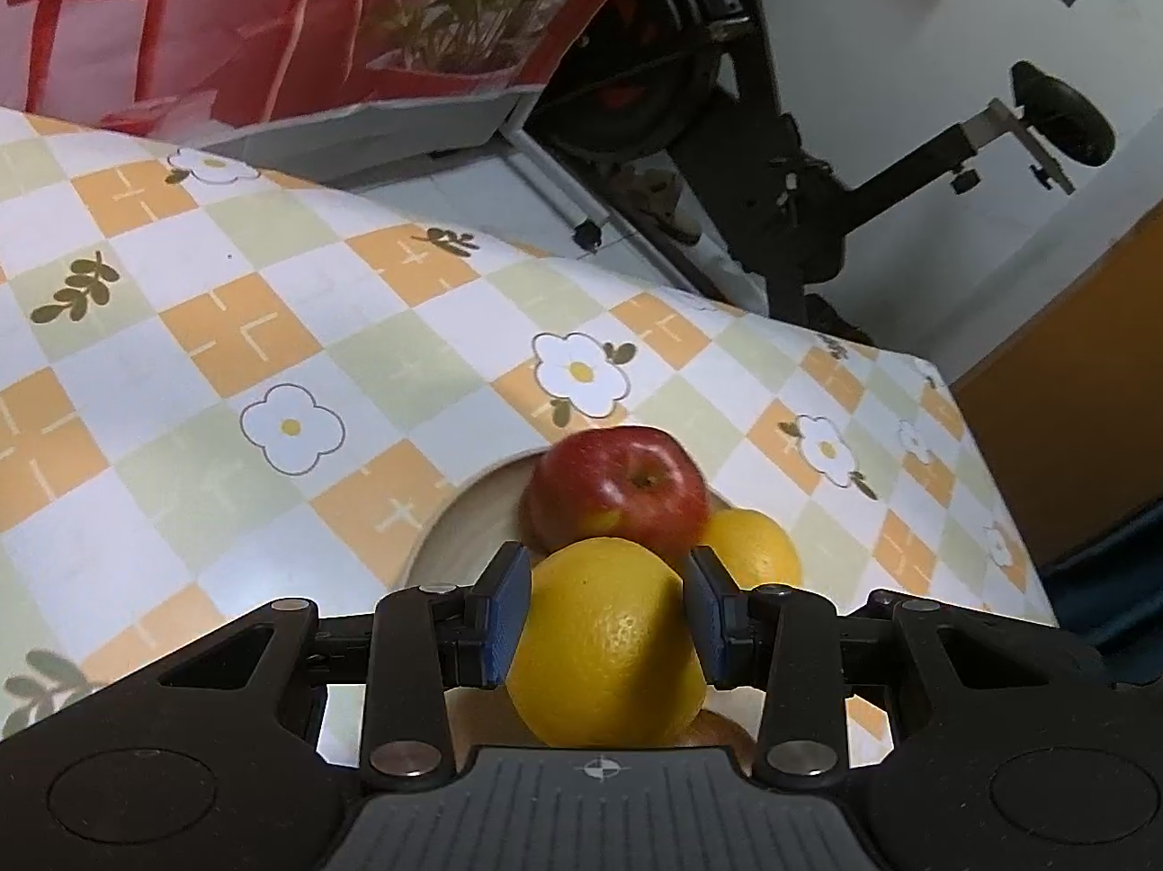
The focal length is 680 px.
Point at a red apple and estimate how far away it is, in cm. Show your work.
Pixel: (604, 482)
Edges: (530, 482), (707, 498)
Apparent span = √((707 − 530)² + (498 − 482)²) = 178 px
Physical span ≈ 6.8 cm
Distance = focal length × physical span ÷ apparent span = 680 × 6.8 ÷ 178 = 26.0 cm
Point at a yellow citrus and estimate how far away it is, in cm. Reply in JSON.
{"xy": [604, 664], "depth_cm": 14.2}
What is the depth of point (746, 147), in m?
1.146
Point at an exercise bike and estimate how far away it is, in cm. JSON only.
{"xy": [639, 88], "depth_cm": 118.8}
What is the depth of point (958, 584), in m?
0.416
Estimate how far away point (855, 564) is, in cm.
37.3
